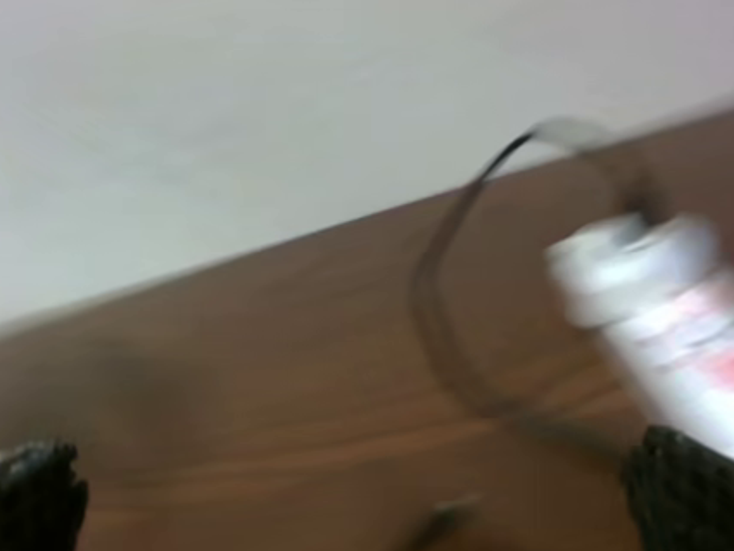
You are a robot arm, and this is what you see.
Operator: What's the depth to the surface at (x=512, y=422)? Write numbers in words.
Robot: Twelve inches.
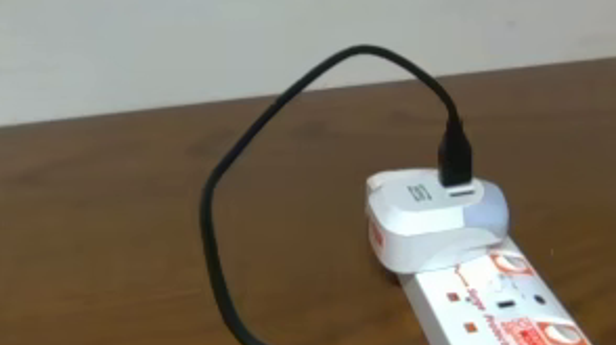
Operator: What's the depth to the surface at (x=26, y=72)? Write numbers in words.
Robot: Twenty-three inches.
